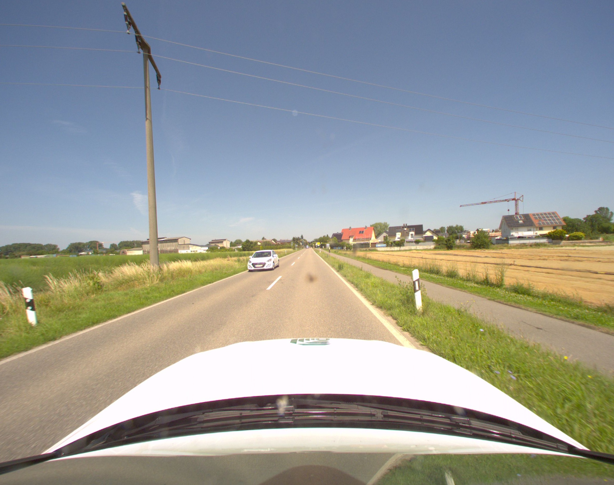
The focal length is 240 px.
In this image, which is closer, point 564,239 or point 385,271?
point 385,271

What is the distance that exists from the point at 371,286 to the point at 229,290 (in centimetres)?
519

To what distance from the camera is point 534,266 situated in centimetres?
1930

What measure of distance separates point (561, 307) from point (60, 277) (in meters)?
17.7

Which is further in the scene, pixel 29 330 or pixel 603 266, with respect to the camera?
pixel 603 266

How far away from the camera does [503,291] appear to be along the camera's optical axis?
9.01 m

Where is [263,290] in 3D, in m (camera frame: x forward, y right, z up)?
(8.56, -1.55, -1.67)

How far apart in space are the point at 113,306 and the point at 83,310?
0.64 meters

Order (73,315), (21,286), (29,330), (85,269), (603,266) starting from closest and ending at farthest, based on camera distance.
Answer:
(29,330) → (73,315) → (21,286) → (85,269) → (603,266)

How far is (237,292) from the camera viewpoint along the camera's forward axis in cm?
844

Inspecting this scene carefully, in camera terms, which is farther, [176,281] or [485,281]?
[176,281]

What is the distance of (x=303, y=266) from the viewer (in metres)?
19.0

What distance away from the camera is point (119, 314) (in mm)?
6102

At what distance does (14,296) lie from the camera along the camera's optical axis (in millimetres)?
6840

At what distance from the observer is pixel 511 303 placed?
24.6 ft

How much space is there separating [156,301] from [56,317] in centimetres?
219

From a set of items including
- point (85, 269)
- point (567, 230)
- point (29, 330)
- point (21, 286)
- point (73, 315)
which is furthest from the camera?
point (567, 230)

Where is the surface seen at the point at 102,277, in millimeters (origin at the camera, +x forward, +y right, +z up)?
(10234, -8660, -1452)

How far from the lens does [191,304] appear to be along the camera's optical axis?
6847mm

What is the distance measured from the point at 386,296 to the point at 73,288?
10742mm

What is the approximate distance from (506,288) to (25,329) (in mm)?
14209

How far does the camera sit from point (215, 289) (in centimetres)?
960

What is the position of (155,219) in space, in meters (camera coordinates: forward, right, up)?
(12.09, -7.54, 1.13)
